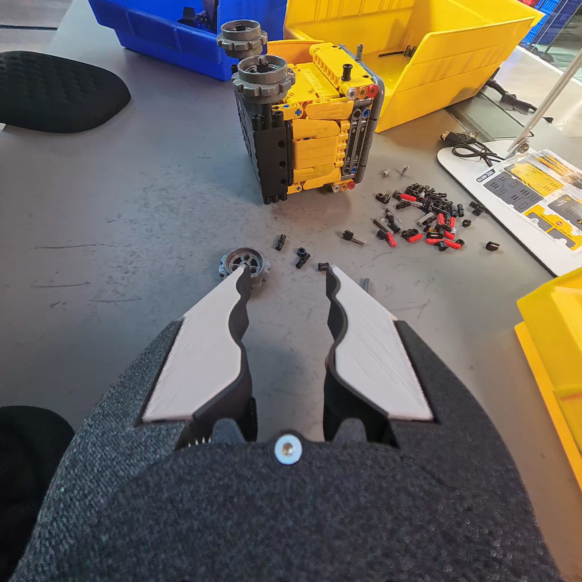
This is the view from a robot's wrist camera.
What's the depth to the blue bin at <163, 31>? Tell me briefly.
32.6 cm or so.
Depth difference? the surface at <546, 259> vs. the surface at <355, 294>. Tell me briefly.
Something like 13.1 cm.
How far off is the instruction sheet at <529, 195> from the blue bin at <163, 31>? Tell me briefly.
Around 50.0 cm, point to point.
